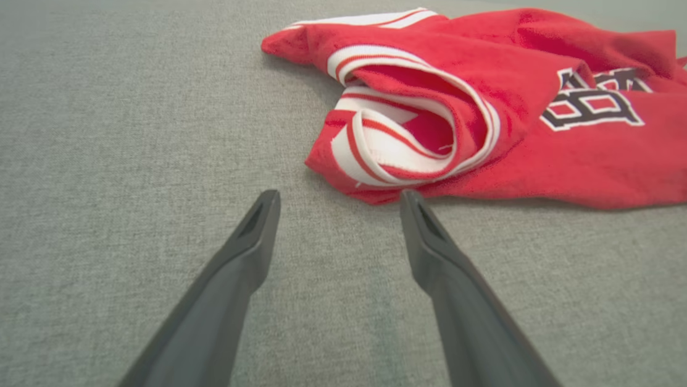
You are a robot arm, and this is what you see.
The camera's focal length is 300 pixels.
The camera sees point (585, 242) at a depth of 16.1 centimetres.
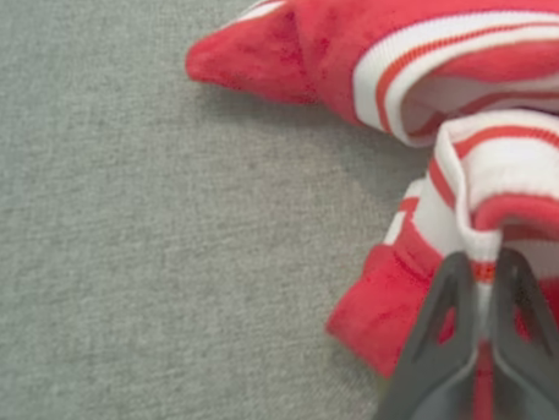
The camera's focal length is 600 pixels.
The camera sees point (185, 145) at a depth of 17.4 centimetres.
